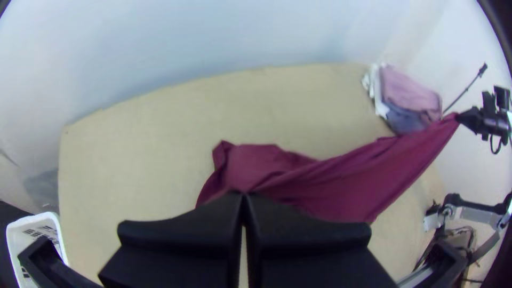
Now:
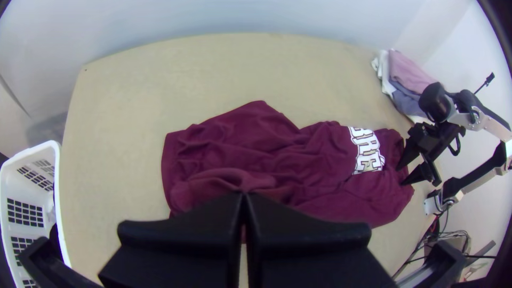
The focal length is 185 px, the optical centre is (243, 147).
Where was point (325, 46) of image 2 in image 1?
[312, 73]
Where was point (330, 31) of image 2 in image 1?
[316, 52]
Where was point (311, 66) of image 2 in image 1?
[299, 105]
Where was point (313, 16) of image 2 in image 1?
[297, 40]
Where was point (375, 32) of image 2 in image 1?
[362, 43]
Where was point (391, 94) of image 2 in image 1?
[385, 115]
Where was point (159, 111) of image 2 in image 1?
[146, 187]
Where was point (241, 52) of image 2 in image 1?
[222, 101]
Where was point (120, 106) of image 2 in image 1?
[107, 181]
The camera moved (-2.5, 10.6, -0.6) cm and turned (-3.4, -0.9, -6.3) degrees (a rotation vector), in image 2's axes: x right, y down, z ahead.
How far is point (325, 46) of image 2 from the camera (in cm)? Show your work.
In image 1: (312, 73)
Lens distortion: too large to triangulate
Estimated depth ≈ 52.2 cm
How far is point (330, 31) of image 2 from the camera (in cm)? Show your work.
In image 1: (316, 52)
Lens distortion: too large to triangulate
Estimated depth ≈ 57.7 cm
